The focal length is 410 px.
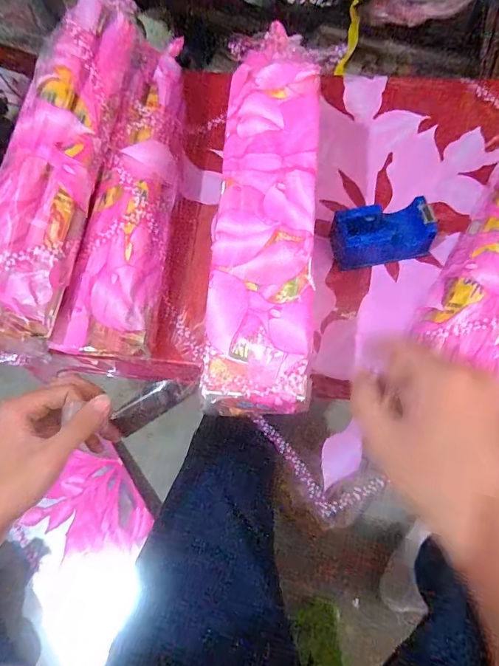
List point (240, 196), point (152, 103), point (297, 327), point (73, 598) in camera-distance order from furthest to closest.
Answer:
point (73, 598) → point (152, 103) → point (240, 196) → point (297, 327)

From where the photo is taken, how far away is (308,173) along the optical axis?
1.209 ft

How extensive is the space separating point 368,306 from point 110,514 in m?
0.702

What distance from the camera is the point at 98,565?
82.4 cm

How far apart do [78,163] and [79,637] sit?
0.855 meters

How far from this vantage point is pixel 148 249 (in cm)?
42.5

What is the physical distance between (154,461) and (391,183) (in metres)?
0.719

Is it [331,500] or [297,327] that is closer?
[297,327]

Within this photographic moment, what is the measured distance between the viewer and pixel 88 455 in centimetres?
88.1

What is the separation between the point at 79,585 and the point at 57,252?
72.8cm

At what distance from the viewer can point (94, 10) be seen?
1.479ft

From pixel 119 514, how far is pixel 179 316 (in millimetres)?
586

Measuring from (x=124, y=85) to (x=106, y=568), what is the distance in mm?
845

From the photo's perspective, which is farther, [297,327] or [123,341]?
[123,341]

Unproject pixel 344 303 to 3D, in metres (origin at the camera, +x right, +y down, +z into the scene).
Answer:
(0.104, -0.033, 0.452)

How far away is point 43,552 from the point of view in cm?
82.7

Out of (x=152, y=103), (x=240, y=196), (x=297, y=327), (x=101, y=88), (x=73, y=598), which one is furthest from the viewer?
(x=73, y=598)

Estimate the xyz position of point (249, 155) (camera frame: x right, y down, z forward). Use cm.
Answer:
(0.0, -16.2, 37.7)

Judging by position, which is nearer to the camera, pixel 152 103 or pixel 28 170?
pixel 28 170

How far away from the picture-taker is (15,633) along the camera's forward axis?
77.6 centimetres

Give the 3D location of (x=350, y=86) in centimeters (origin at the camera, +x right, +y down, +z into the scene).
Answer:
(13.8, -33.7, 56.7)

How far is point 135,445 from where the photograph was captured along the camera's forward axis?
0.886 meters

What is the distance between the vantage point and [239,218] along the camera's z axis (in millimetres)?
362
